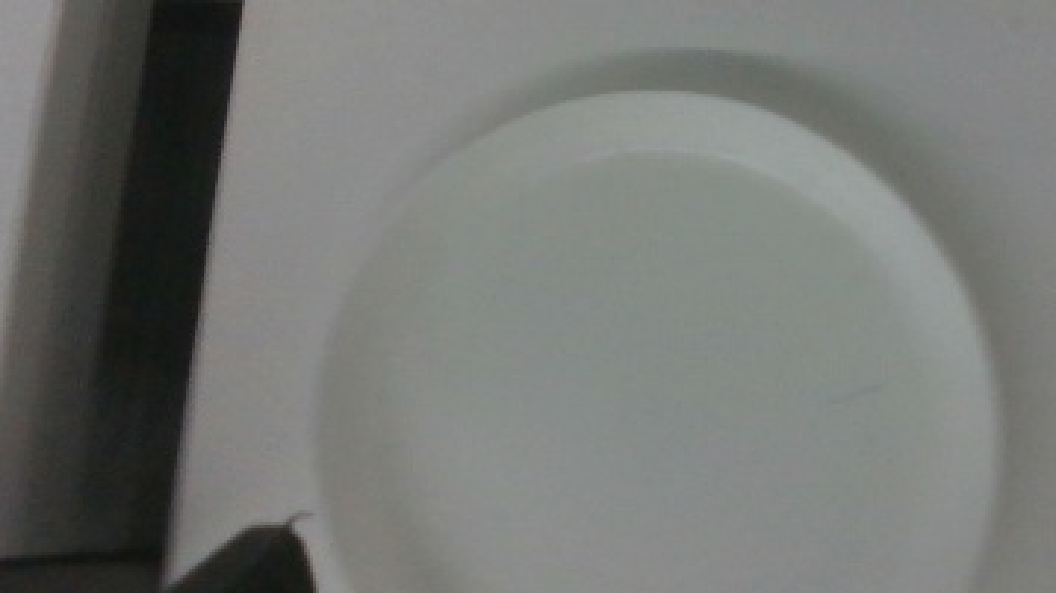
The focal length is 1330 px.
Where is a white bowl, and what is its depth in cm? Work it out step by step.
Position in the image: (662, 435)
Edge pixels: (320, 430), (998, 430)
Span in pixels = 998 − 320 = 678 px
True span ≈ 18.7 cm
Distance = focal length × true span / span in pixels = 1330 × 18.7 / 678 = 36.7 cm
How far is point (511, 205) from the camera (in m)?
0.39
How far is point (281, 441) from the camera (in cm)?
38.2
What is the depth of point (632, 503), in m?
0.37
